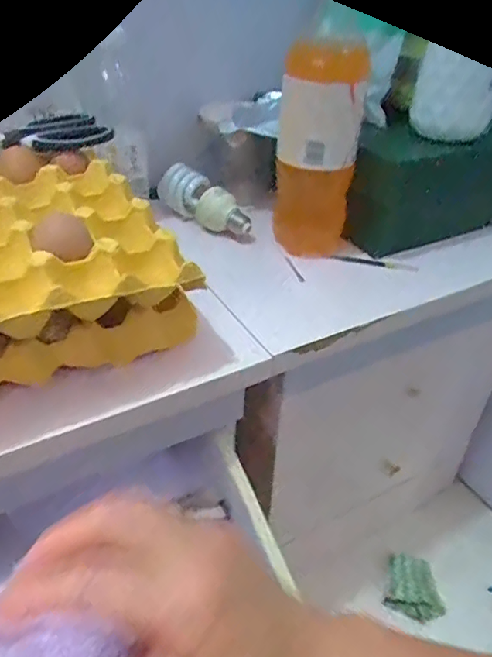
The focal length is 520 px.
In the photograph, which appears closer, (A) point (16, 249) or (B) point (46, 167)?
(A) point (16, 249)

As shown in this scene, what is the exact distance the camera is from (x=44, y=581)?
0.651 ft

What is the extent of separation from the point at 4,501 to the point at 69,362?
5.67 inches

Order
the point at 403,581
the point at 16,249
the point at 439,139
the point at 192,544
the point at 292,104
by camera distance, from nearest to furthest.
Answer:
the point at 192,544
the point at 16,249
the point at 292,104
the point at 439,139
the point at 403,581

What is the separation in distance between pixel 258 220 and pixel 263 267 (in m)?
0.06

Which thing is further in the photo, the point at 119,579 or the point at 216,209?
the point at 216,209

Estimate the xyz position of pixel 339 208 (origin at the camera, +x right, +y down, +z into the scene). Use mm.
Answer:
(107, -137, 602)

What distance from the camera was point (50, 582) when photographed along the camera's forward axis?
0.20m

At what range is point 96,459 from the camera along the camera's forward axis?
494 mm

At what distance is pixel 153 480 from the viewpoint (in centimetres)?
50.5

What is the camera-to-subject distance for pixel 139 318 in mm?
453

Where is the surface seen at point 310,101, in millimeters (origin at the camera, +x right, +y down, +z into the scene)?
(66, -230, 531)

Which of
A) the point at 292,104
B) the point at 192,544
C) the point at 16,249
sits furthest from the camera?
the point at 292,104

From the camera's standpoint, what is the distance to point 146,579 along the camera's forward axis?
19.7cm

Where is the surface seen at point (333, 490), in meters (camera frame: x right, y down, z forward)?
(0.139, 0.259, 0.836)

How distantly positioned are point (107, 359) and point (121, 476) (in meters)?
0.13

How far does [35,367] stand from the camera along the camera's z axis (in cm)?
42.6

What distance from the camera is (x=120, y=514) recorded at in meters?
0.22

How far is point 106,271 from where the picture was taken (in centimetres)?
39.8

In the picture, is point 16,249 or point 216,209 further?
point 216,209

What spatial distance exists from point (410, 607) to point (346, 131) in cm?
66.6

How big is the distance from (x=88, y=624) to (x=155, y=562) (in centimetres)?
3.0

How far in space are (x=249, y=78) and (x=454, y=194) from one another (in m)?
0.31
